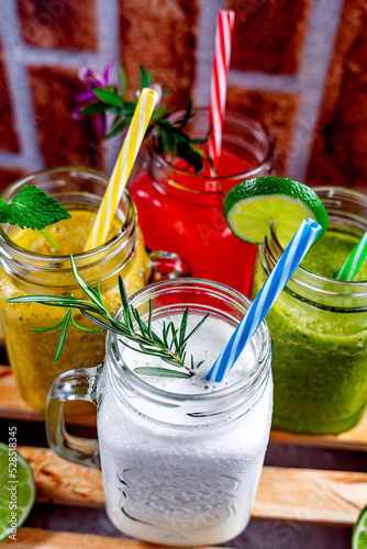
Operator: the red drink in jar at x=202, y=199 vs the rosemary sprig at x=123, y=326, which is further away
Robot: The red drink in jar.
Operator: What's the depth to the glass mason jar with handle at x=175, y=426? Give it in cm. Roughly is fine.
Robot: 42 centimetres.
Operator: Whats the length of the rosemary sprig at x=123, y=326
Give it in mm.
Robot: 94 millimetres.
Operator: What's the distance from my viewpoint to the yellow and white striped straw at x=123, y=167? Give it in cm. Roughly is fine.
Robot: 46 centimetres.
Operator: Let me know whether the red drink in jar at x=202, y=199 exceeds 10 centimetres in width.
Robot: No.
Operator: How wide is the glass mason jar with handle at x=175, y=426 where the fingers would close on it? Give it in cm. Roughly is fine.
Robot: 10 centimetres.
